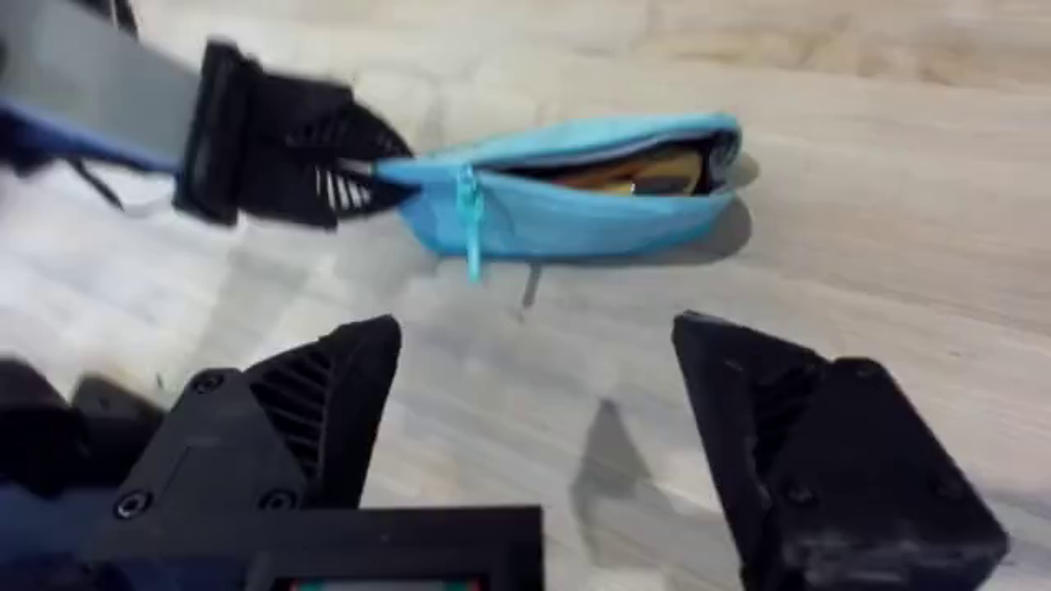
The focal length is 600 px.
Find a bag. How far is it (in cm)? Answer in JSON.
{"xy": [490, 210], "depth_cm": 36.5}
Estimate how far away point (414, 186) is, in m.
0.38
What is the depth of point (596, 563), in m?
0.35
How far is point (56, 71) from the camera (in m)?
0.28
